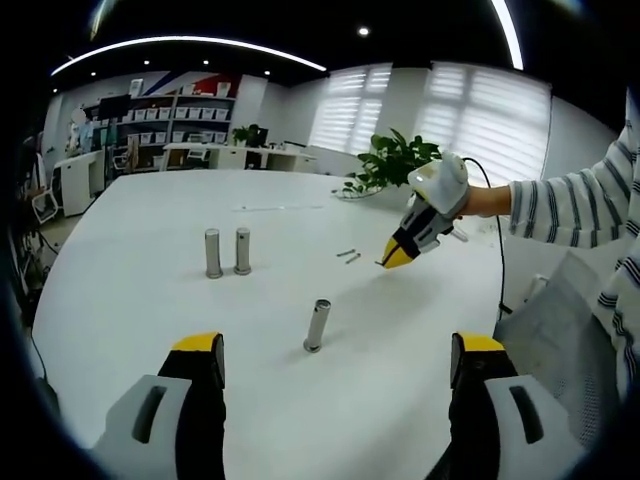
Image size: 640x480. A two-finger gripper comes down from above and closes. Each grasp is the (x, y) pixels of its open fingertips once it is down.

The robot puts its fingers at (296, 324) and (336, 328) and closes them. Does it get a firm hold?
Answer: Yes

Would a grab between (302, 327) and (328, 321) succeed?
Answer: Yes

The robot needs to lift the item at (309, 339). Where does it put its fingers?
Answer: [[292, 333], [337, 318]]

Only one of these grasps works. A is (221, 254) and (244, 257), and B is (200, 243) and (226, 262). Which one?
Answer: B

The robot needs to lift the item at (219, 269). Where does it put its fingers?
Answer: [[198, 253], [227, 252]]

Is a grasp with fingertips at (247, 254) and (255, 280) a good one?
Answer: No

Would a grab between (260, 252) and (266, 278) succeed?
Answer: No

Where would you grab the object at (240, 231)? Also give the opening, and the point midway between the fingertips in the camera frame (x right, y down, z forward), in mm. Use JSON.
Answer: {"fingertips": [[226, 244], [257, 258]], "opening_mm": 56, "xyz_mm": [-127, 9, 269]}

